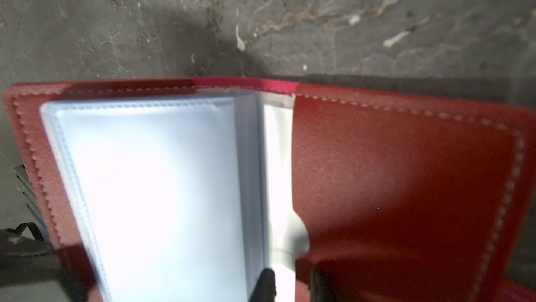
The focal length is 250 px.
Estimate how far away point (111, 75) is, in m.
0.15
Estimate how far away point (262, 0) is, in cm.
8.0
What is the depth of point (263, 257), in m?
0.10
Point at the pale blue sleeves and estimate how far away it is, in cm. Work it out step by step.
Position in the image: (152, 204)
Endpoints: (77, 223), (263, 213)
Span in the image = sqrt((263 - 77)**2 + (223 - 213)**2) = 186 px
Actual span ~ 6.5 cm
Distance = focal length * actual span / span in the image = 250 * 6.5 / 186 = 8.7 cm
